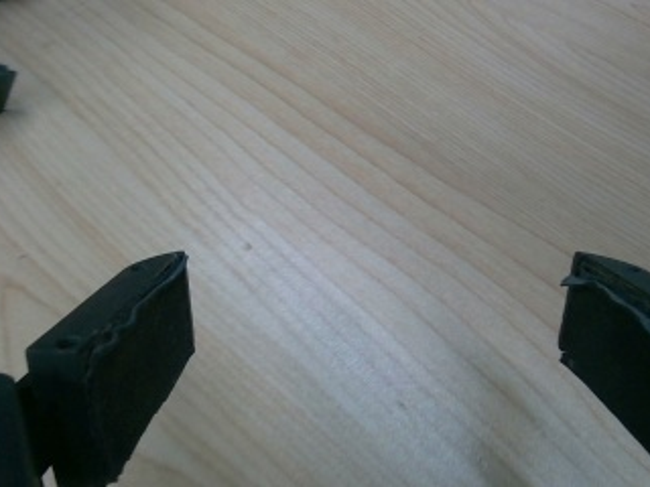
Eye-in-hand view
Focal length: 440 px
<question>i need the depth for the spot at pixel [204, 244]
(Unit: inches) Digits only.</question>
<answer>6.0</answer>
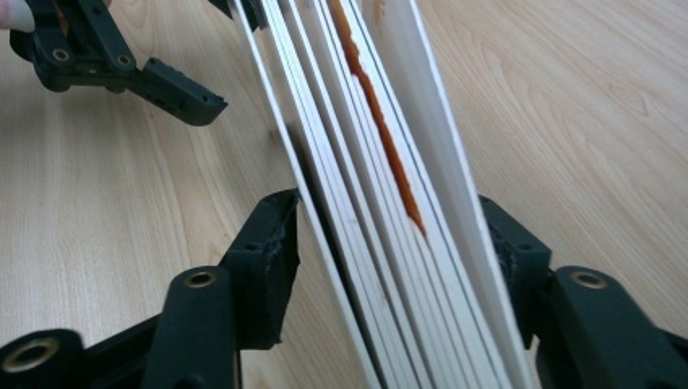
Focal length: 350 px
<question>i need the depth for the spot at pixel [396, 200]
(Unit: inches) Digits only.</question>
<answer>3.0</answer>
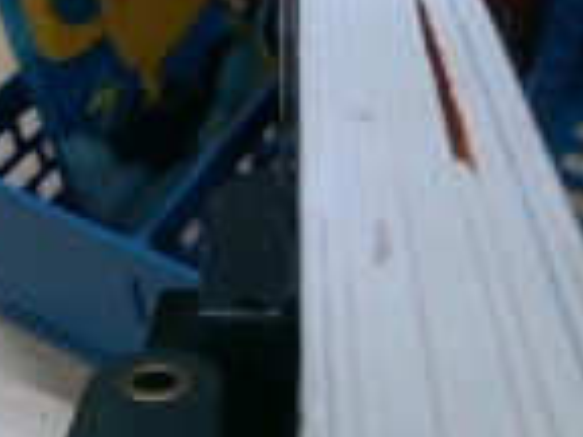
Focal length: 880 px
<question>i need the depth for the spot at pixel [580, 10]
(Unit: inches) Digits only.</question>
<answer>13.7</answer>
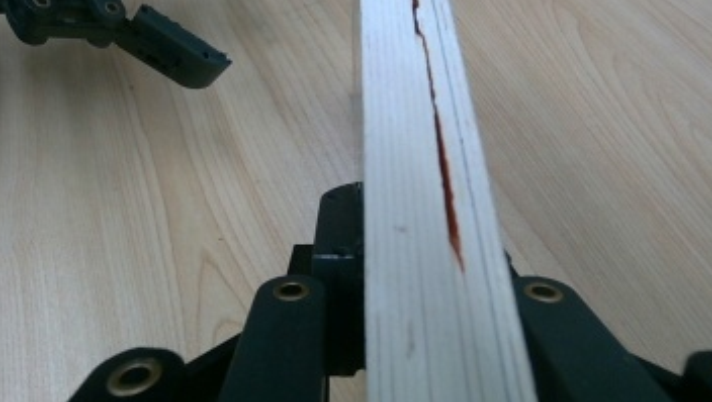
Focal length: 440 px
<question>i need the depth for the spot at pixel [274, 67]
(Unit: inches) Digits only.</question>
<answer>9.4</answer>
